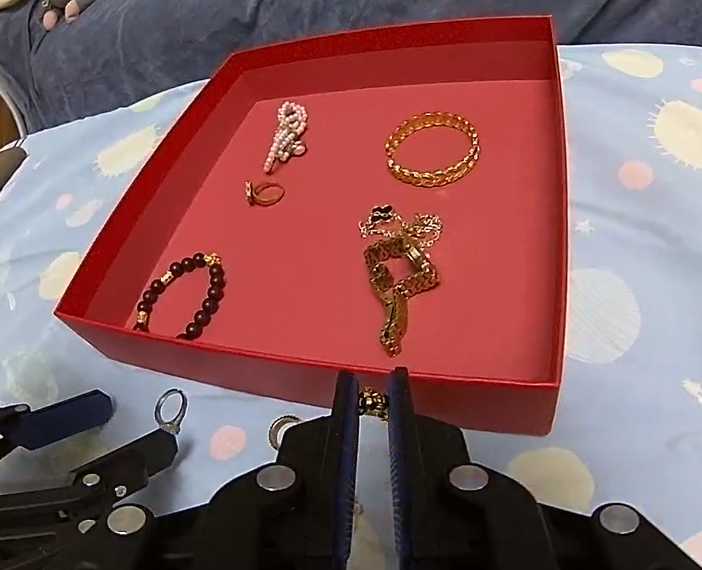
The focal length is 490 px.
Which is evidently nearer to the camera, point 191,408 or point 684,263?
point 684,263

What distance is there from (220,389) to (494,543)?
18.7 cm

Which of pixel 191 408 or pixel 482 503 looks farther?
pixel 191 408

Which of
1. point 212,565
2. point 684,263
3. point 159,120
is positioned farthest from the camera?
point 159,120

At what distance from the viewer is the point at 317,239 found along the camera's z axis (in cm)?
26.7

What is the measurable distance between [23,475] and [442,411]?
24.2 cm

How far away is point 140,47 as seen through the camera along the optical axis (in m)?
0.864

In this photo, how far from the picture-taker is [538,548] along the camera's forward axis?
60mm

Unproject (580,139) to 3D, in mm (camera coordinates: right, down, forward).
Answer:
(133, -84, 254)

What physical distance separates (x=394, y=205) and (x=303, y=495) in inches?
8.02

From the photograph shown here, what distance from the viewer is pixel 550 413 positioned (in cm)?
15.0

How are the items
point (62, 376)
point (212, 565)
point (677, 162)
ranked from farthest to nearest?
1. point (62, 376)
2. point (677, 162)
3. point (212, 565)

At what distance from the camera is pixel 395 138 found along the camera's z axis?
0.292 meters

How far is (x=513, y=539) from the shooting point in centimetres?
6.2

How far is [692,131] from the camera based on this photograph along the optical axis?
235 millimetres

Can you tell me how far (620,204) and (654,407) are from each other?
0.108m

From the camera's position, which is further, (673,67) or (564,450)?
(673,67)

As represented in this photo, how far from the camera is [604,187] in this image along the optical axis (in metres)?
0.230

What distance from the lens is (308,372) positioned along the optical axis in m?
0.173

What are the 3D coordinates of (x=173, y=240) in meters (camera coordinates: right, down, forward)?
(-0.116, -0.028, 0.304)

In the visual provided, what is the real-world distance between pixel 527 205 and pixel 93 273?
23.8cm

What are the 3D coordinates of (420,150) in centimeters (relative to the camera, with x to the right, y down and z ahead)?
(4.2, -8.1, 28.5)

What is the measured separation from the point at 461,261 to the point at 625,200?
0.095 m
